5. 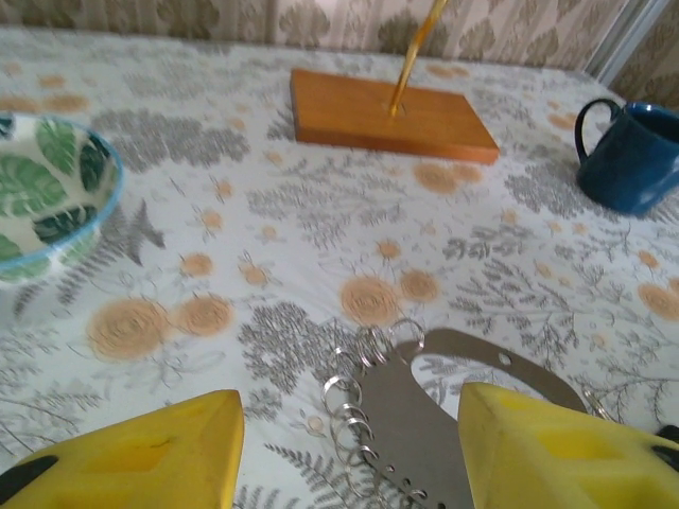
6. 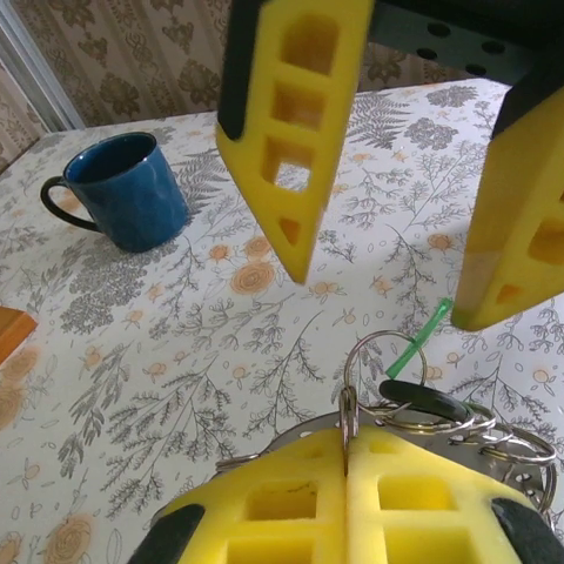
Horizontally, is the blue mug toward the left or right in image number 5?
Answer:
right
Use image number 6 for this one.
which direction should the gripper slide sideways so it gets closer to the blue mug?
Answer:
left
